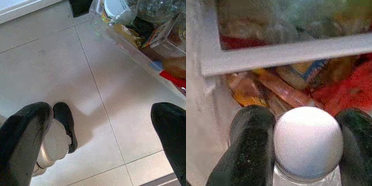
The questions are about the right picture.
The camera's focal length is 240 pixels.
Along the camera's viewing axis, the round white cap at (308, 141) is 8 centimetres out.
Depth-wise, of the point at (314, 38) and the point at (369, 175), the nearer is the point at (369, 175).
Depth comparison of the point at (262, 22) and the point at (235, 160): the farther is the point at (262, 22).
From where the picture was taken, the point at (262, 155) is about 7 centimetres away.
From the point at (262, 22) to the round white cap at (308, 141) it is 46 centimetres.
Measured point to point, the point at (257, 180) and the point at (364, 160) are 3 centimetres apart.
As the crow flies, the point at (369, 175) to the point at (314, 38) is 43 centimetres.
The z-distance from the camera to the point at (257, 180) is 6 centimetres.
